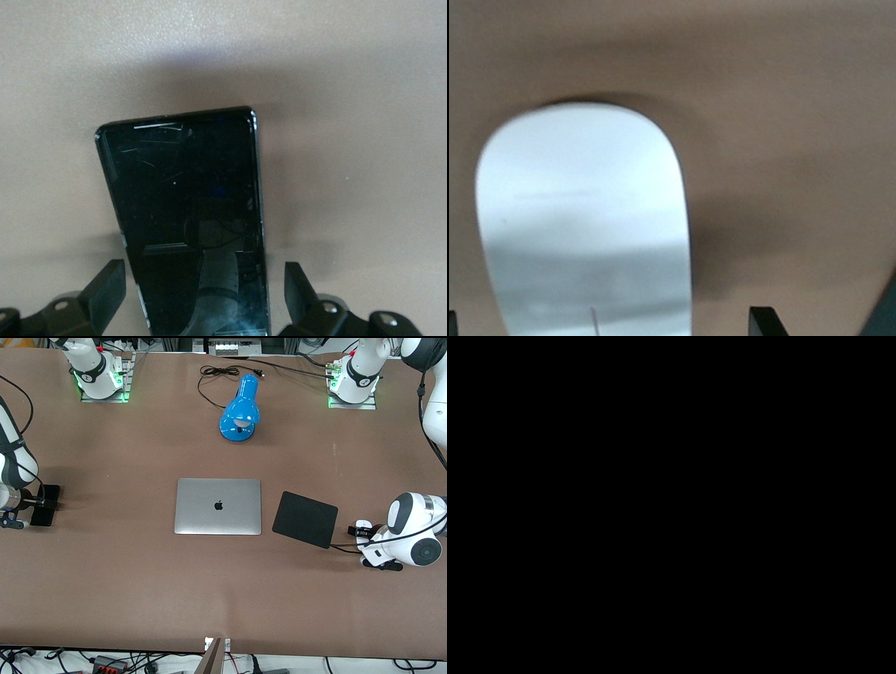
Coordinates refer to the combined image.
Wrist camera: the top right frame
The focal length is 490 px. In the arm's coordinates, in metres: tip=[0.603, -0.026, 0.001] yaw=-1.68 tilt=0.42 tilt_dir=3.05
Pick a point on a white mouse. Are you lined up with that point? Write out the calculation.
White mouse: at (584, 241)
Spot straight below the gripper: (605, 318)
Error right in the picture ~ -0.003 m
Error up in the picture ~ 0.039 m
Picture right, in the arm's axes = (cos(yaw), sin(yaw)) = (cos(-1.68), sin(-1.68)) = (-0.109, -0.994)
Picture up, in the arm's axes = (-sin(yaw), cos(yaw)) = (0.994, -0.109)
Move = error right * picture right + error up * picture up = -0.003 * (-0.109, -0.994) + 0.039 * (0.994, -0.109) = (0.039, -0.001) m
Goal = tip + move = (0.603, -0.026) + (0.039, -0.001) = (0.642, -0.027) m
Length of the move = sqrt(0.039**2 + (-0.001)**2) = 0.039 m
Lined up (within 0.02 m)? 0.039 >= 0.02, so no
